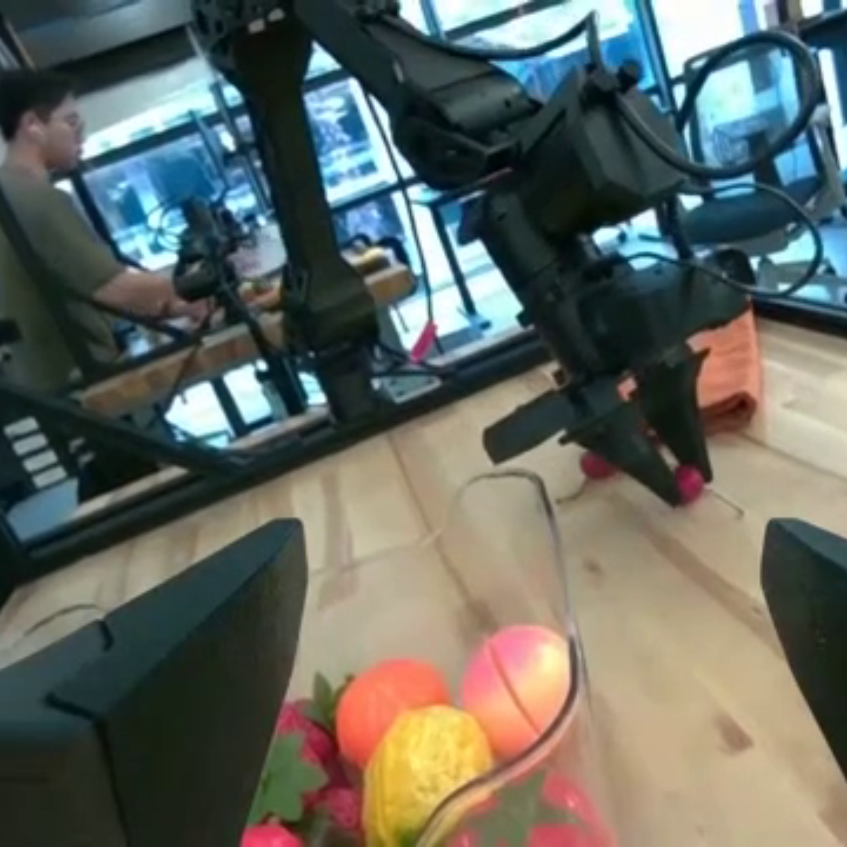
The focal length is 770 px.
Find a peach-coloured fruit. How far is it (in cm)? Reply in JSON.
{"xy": [516, 683], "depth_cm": 29.7}
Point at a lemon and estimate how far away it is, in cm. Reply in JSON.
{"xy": [431, 754], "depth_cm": 27.2}
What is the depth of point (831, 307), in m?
0.62
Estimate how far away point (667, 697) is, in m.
0.32
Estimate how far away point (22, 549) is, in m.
0.72
